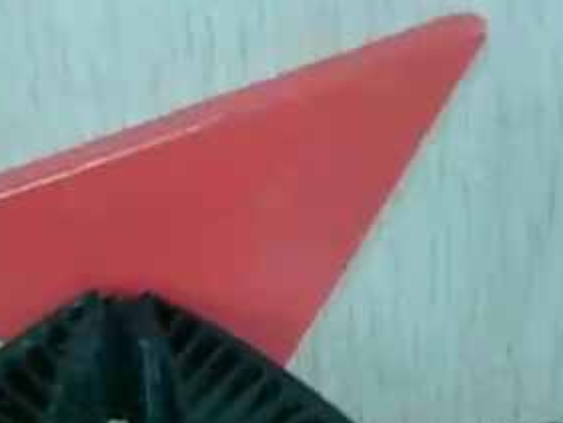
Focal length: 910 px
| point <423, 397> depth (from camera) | 154 mm. |
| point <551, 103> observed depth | 137 mm. |
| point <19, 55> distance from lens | 120 mm. |
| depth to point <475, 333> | 151 mm. |
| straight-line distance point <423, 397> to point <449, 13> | 63 mm. |
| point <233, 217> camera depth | 130 mm. |
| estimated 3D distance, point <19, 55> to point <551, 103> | 77 mm. |
